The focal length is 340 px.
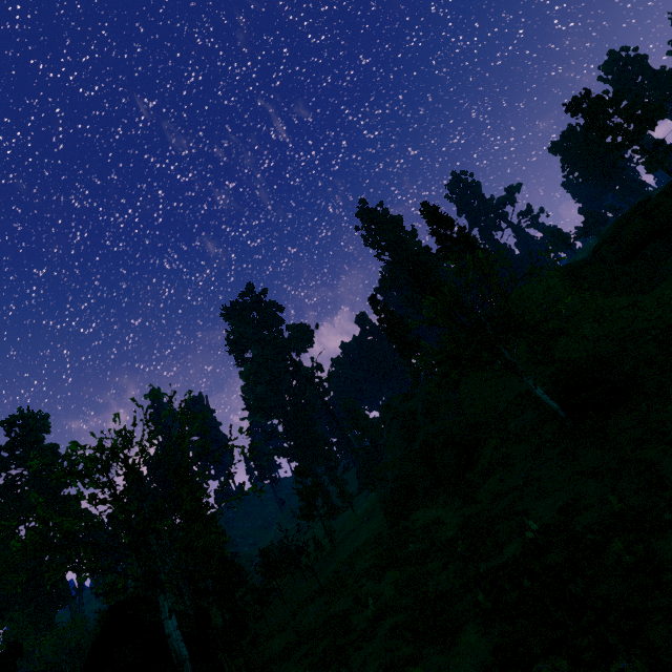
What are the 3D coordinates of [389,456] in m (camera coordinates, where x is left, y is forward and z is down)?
(-6.78, 42.94, 15.36)

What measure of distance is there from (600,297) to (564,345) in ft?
16.0

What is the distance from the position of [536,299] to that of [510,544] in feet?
85.0

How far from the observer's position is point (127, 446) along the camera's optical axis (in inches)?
799

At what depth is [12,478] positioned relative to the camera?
67.1 meters

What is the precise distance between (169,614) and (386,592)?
37.8 ft

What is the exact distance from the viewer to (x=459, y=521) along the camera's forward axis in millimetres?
18016

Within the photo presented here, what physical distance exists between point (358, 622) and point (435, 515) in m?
11.6

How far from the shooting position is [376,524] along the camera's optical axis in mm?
37531

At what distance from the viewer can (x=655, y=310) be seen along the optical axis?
22141 millimetres

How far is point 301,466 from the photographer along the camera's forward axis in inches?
1940

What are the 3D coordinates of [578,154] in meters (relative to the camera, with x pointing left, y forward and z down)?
(-53.84, 74.75, -40.29)

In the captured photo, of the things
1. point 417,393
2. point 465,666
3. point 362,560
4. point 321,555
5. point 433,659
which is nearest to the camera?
point 465,666

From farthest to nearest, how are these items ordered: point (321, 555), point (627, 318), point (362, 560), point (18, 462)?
point (18, 462)
point (321, 555)
point (362, 560)
point (627, 318)

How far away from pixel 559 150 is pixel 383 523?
91103mm

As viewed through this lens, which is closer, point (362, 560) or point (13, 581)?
point (362, 560)

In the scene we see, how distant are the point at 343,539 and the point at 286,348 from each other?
144ft

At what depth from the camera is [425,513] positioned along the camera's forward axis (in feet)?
87.0

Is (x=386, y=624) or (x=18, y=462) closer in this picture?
(x=386, y=624)

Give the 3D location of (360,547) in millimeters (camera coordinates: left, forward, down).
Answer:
(-2400, 32688, 20583)

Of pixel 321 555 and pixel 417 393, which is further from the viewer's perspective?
pixel 321 555

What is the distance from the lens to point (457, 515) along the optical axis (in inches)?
771

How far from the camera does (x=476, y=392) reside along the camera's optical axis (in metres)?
35.0
